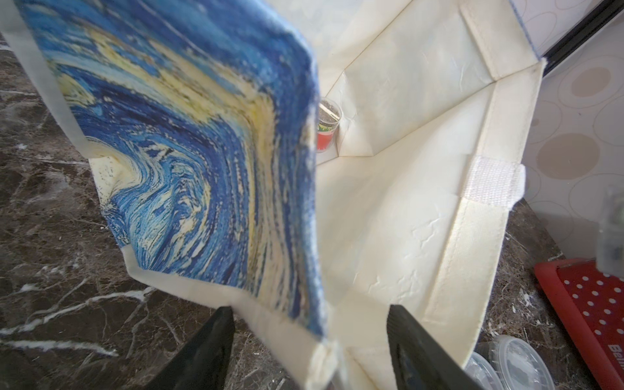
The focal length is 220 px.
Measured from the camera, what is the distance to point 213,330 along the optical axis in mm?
78

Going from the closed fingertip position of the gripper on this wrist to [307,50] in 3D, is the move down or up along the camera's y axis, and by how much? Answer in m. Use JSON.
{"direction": "up", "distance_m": 0.081}

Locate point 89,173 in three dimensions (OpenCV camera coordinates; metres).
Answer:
(-0.265, -0.024, 0.263)

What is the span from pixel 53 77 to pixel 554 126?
34.61 inches

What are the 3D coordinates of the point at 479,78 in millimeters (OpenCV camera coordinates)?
(156, -99, 199)

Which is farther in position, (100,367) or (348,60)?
(348,60)

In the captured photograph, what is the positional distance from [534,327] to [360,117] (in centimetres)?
43.3

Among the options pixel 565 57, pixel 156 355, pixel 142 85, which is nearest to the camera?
pixel 142 85

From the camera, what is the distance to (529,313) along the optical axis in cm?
37.1

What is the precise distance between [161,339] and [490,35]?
0.387m

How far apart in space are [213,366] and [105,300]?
215 mm

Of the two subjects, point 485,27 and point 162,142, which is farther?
point 485,27

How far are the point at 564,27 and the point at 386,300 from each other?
2.556 feet

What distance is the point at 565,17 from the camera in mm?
490

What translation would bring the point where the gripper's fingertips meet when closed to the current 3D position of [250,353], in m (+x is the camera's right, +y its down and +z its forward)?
(-0.060, 0.103, 0.129)

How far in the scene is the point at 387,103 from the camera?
0.987ft

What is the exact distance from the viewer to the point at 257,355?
0.739ft

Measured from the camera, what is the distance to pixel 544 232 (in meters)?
0.507

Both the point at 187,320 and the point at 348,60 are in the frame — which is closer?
the point at 187,320

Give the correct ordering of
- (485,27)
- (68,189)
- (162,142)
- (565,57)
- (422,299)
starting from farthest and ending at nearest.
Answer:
(565,57) → (68,189) → (485,27) → (422,299) → (162,142)

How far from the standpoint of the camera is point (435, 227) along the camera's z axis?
167 mm

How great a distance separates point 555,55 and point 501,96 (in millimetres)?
632

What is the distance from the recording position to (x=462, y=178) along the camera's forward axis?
6.84 inches

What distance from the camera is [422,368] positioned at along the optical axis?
2.68 inches

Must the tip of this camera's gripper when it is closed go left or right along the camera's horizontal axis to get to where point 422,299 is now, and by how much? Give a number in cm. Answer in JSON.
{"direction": "right", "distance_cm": 7.5}

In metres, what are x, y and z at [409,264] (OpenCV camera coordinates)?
(0.075, 0.049, 0.162)

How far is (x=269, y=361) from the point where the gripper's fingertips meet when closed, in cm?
17.7
